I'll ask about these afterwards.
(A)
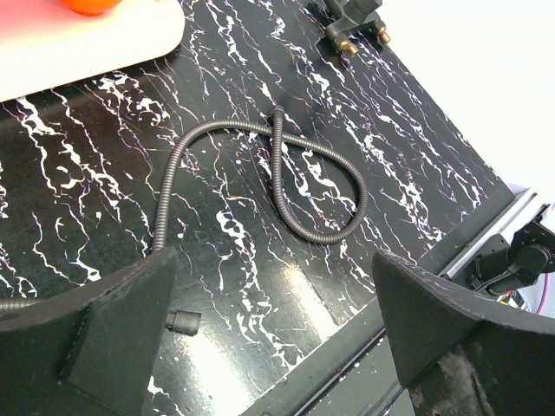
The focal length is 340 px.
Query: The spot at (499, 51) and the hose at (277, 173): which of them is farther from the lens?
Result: spot at (499, 51)
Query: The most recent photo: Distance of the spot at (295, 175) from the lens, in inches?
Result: 19.5
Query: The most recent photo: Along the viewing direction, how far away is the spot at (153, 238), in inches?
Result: 14.8
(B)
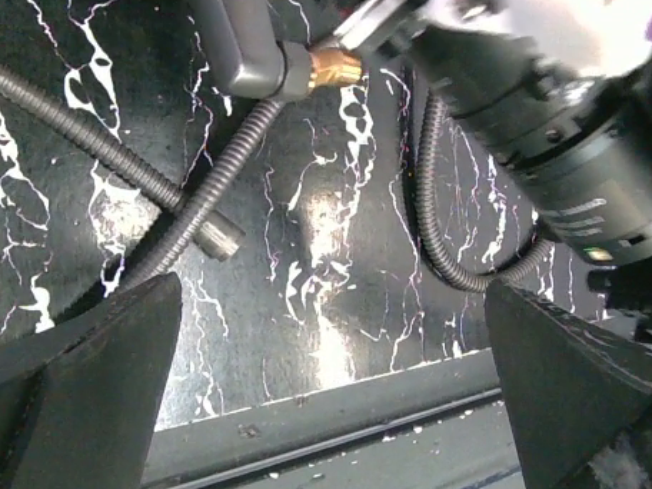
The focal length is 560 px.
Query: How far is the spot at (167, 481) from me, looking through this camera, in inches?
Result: 12.6
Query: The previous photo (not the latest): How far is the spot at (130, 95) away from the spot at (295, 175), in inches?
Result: 9.8
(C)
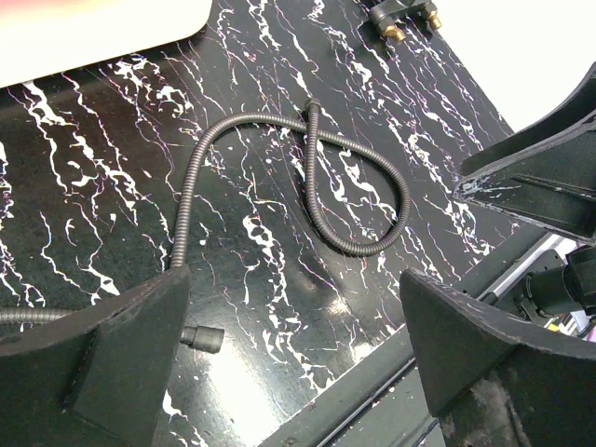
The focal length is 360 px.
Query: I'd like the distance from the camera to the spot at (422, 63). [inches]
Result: 25.9
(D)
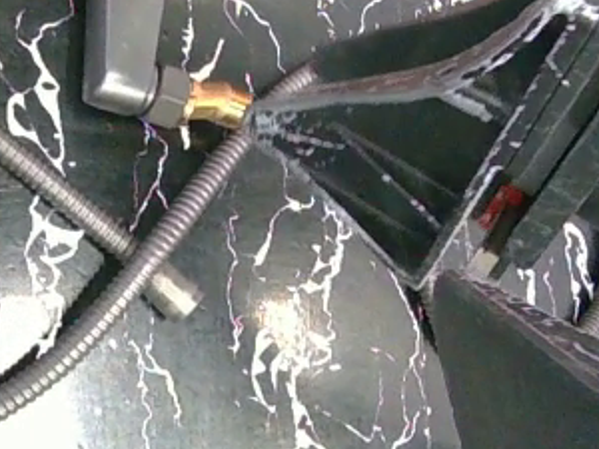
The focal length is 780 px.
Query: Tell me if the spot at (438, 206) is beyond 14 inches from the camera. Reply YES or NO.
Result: NO.
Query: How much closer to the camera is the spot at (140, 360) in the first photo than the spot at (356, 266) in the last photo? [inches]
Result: 12.4
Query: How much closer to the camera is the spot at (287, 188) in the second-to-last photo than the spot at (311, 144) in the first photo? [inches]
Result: 2.9
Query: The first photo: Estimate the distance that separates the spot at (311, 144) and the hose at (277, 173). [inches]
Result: 3.4
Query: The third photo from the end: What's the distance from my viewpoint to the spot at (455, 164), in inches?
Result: 16.4
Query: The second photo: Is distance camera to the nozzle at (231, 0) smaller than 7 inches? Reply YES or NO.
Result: NO.
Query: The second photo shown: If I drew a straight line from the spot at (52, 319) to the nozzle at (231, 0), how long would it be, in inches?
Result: 7.0
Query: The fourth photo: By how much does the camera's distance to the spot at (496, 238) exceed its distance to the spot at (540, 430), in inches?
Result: 5.1
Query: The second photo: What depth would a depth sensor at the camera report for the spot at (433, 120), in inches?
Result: 15.8
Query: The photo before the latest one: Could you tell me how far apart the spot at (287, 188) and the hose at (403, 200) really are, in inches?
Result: 6.6
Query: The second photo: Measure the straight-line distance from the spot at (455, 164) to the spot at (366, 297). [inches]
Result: 4.9
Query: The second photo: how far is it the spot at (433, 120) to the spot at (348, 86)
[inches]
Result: 3.0
